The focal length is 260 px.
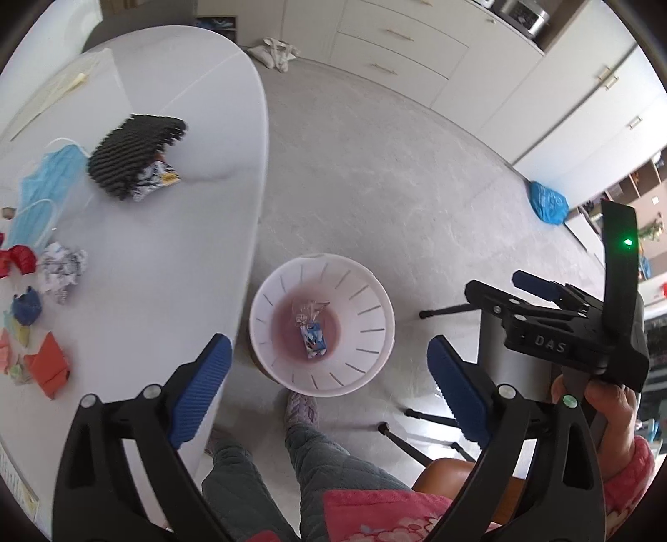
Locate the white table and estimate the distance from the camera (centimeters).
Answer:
(166, 258), 19.6 centimeters

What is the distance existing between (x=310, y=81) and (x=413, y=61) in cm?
70.3

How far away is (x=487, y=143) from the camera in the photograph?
1489 mm

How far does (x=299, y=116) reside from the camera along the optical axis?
1245 millimetres

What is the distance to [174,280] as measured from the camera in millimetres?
193

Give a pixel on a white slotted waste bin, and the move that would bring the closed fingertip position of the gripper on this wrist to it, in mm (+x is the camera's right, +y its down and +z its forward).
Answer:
[367, 300], offset (79, 23, 393)

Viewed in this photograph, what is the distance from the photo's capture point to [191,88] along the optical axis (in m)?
0.257

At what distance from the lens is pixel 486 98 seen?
3.857 ft

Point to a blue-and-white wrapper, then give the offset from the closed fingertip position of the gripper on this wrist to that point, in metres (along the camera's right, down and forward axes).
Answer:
(313, 340), offset (-0.037, 0.132, 0.486)

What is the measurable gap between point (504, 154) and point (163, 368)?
7.292ft

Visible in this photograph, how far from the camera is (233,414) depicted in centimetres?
79.7

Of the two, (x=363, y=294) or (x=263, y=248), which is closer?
(x=363, y=294)

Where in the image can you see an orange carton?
(48, 369)

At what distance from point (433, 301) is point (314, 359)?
2.333 ft

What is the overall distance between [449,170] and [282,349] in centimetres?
140.7

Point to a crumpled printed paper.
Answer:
(62,267)

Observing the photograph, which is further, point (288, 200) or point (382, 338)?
point (288, 200)

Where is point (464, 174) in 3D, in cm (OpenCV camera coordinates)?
(86.5, -62.6, 139.4)

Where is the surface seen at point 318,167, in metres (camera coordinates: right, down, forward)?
(-0.049, -0.503, 1.164)

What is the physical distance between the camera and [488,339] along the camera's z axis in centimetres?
60.8

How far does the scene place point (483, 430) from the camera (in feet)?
0.199

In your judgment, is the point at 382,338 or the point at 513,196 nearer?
the point at 382,338
